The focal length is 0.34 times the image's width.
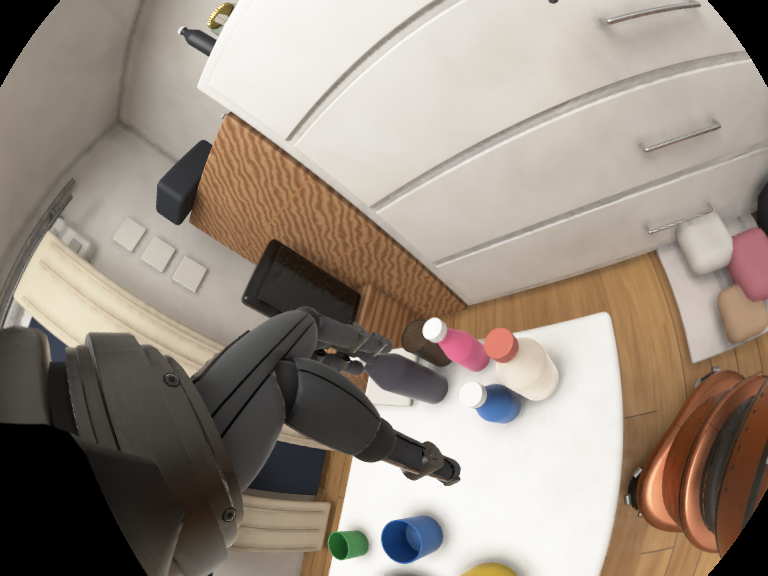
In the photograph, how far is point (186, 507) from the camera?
2.3cm

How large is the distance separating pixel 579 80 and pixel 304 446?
2089 millimetres

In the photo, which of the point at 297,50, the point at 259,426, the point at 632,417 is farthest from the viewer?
the point at 632,417

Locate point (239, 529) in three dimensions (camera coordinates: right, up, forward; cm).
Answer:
(-75.7, -126.6, 79.2)

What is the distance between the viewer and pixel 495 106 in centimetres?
51.6

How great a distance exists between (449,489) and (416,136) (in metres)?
0.835

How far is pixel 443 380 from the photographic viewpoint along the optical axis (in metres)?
0.468

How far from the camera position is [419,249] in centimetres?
106.9

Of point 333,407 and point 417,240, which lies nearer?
point 333,407

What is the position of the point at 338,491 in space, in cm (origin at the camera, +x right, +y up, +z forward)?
(-29.7, -132.9, 132.5)

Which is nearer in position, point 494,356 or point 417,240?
point 494,356

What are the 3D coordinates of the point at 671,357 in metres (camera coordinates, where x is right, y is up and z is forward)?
(1.091, -0.264, 0.525)

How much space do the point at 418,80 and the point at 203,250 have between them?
61.11 inches

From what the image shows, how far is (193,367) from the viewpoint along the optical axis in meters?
0.982

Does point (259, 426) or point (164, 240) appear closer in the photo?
point (259, 426)

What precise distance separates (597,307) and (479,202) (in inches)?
28.39

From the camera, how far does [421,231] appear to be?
0.977 m

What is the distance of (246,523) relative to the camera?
84.3cm

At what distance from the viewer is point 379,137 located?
66.9 cm

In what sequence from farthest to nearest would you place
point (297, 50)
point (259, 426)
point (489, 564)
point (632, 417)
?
point (632, 417)
point (297, 50)
point (489, 564)
point (259, 426)

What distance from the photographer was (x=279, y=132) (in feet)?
2.233

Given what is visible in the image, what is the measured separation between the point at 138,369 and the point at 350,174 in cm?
86.6

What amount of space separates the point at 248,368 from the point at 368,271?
120.1 cm
